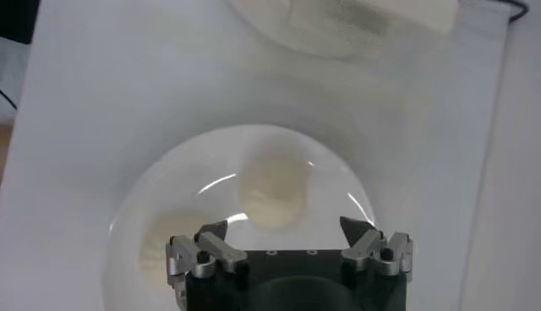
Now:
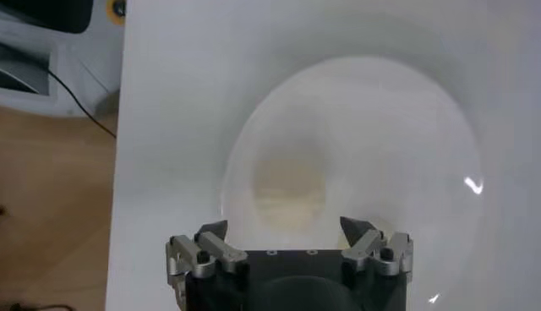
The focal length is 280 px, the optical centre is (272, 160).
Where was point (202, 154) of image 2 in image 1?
[97, 201]
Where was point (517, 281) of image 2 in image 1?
out of view
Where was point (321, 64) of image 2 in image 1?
[231, 123]
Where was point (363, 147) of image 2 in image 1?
[265, 206]
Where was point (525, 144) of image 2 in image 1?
[426, 212]
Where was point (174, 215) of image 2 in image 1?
[59, 261]
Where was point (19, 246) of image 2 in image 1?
out of view
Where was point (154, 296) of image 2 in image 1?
out of view
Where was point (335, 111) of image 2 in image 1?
[238, 169]
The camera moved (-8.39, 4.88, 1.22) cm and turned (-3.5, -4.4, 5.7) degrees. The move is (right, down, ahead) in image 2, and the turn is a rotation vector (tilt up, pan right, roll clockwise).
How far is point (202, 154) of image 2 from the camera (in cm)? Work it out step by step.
In image 1: (97, 201)
Lens distortion: small
With the camera's turn undone = (97, 201) rotated by (3.5, 4.4, -5.7) degrees = (131, 198)
Parallax in x = 131 - 202 = -71 px
Pixels from centre = 131 - 272 = -141 px
Depth = (focal length · move right - pixels from centre · move ahead) / parallax = (280 · (-8.39) - (-141) · 1.22) / (-71) = (-2349.2 - (-172.02)) / (-71) = -2177.18 / (-71) = 30.7 cm
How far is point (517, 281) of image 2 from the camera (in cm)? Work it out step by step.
In image 1: out of view, so can't triangulate
Depth by eye ≈ 38.9 cm
